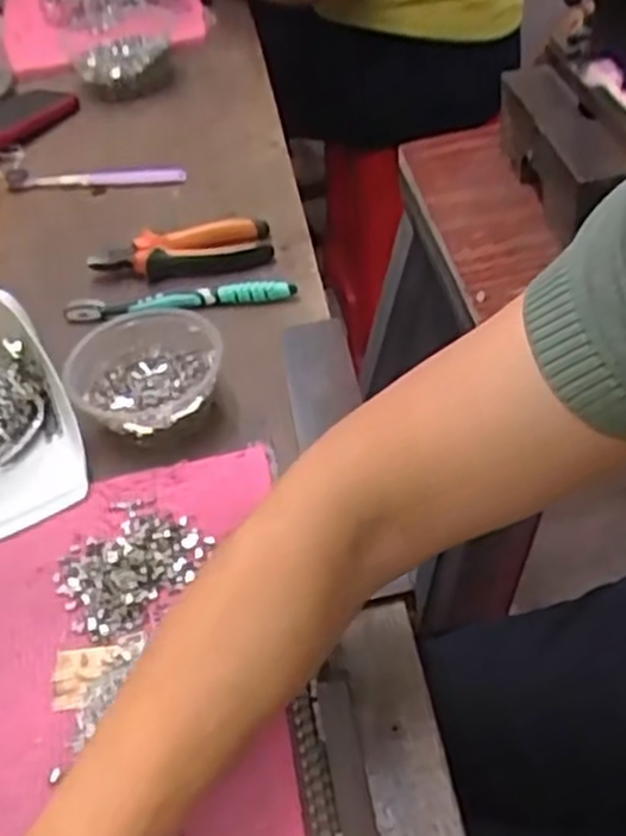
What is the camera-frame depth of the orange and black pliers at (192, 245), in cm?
73.5
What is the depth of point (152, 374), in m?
0.591
